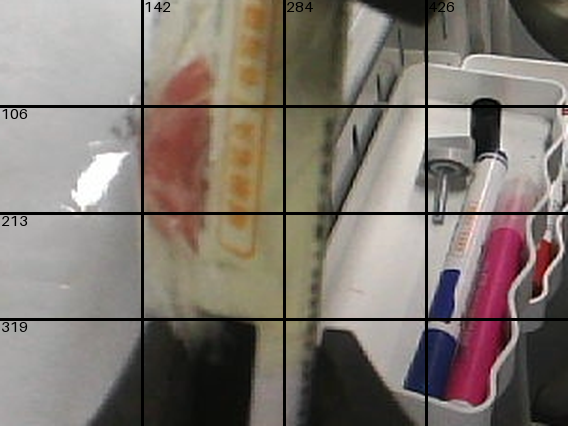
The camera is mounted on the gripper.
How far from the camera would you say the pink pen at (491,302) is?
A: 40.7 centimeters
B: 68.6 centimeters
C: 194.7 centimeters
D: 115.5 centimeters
A: 40.7 centimeters
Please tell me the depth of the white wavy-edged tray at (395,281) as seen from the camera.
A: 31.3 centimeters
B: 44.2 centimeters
B: 44.2 centimeters
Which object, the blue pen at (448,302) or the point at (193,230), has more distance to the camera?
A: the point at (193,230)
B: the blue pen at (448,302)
B: the blue pen at (448,302)
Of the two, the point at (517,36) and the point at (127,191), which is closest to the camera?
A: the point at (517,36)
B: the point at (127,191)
B: the point at (127,191)
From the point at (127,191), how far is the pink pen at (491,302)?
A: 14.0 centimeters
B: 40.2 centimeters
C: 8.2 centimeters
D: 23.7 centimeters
D: 23.7 centimeters
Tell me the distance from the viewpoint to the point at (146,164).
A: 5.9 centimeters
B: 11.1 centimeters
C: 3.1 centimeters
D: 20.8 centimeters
B: 11.1 centimeters
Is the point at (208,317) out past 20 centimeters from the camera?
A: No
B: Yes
A: No
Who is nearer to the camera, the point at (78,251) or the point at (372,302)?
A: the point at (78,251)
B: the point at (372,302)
A: the point at (78,251)
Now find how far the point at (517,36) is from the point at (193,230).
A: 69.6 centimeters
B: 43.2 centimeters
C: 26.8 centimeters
A: 69.6 centimeters
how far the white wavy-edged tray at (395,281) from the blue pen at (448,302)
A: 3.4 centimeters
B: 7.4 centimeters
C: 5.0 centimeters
A: 3.4 centimeters
